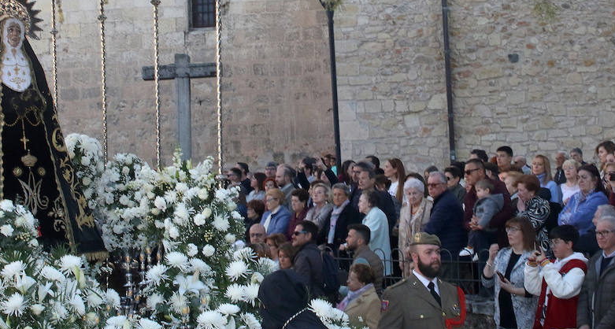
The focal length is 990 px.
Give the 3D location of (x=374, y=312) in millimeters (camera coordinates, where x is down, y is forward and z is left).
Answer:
(1144, 7616, -516)

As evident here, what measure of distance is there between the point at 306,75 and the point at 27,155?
13.0 m

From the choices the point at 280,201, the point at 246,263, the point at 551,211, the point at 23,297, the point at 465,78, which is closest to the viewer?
the point at 23,297

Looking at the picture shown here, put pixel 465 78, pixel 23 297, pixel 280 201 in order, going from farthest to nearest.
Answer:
pixel 465 78
pixel 280 201
pixel 23 297

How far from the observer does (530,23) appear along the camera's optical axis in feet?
60.7

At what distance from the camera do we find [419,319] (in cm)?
691

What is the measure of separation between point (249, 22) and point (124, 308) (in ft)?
45.0

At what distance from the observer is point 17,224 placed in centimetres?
616

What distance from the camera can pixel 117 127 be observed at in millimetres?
20211

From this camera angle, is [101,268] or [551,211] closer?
[101,268]

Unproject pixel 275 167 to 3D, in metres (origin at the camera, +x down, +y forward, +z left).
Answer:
(0.04, 15.82, 0.52)

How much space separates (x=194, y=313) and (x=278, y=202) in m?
5.07

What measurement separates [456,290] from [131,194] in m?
2.90

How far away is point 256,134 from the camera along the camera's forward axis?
19.9 metres

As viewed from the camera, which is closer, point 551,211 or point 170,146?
point 551,211

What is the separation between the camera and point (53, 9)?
8894 mm

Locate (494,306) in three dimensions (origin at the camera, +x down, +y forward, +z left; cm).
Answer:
(135, 937, -177)

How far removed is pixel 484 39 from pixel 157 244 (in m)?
12.6

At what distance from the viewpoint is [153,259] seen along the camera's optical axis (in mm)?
7834

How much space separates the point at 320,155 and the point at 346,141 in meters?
0.58

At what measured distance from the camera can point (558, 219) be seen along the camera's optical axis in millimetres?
9555

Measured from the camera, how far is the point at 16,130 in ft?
23.7

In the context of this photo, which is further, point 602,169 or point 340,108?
point 340,108
